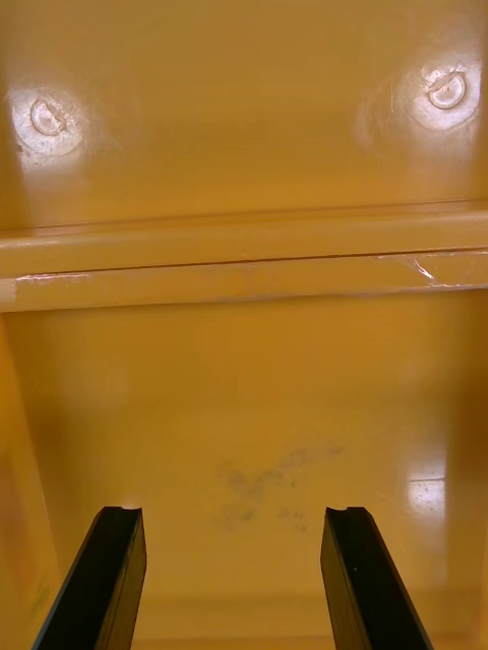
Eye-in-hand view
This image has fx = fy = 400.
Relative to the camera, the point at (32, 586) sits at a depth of 25.4cm.
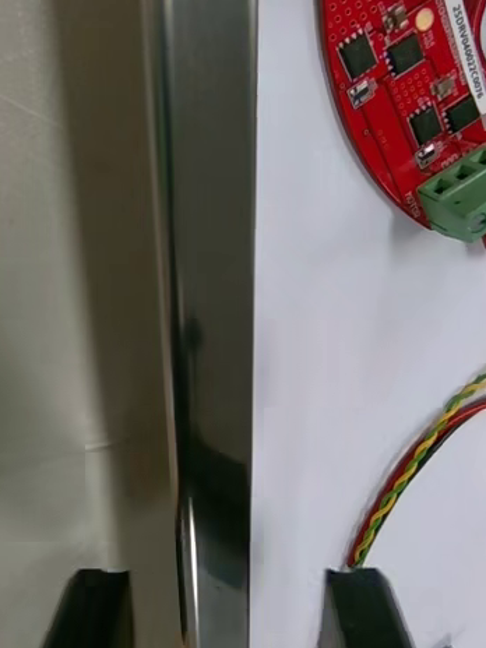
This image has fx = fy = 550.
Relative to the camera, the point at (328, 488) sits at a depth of 14.2cm.
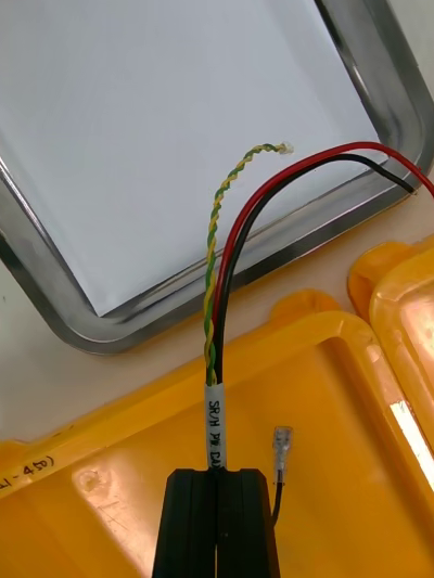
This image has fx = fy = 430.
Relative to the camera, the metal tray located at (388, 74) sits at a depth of 22.9cm.
